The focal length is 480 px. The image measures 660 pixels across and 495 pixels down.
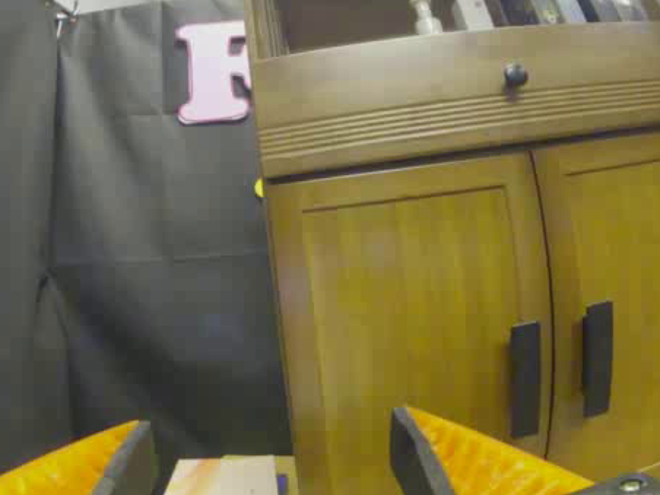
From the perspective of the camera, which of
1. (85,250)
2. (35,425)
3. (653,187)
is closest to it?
(653,187)

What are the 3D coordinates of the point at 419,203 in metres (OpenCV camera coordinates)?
(0.096, -0.051, 0.489)

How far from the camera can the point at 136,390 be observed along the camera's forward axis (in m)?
1.03

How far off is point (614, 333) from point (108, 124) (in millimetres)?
1208

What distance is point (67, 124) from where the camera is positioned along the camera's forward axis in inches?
41.95

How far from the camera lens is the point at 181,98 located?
114.2 cm

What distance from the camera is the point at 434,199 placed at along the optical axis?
0.49 meters

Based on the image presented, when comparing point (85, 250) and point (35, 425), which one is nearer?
point (35, 425)

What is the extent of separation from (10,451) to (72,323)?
0.40 m

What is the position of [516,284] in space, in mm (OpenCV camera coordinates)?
(202, 49, 478)

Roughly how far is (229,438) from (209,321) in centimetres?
35.2

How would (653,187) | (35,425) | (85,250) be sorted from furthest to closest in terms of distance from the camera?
(85,250)
(35,425)
(653,187)

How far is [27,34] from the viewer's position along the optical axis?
0.98m

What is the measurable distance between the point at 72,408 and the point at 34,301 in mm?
326

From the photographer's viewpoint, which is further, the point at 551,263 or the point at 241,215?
the point at 241,215

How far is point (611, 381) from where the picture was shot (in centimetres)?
42.8

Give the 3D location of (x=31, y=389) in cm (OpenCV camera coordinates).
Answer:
(-62.5, 37.5, 82.3)

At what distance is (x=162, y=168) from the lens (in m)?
1.10

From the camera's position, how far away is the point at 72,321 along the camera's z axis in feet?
3.27

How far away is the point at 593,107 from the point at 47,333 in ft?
3.71

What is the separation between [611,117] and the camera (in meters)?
0.46

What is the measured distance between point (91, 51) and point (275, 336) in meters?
1.05

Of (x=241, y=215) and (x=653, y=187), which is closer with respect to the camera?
(x=653, y=187)
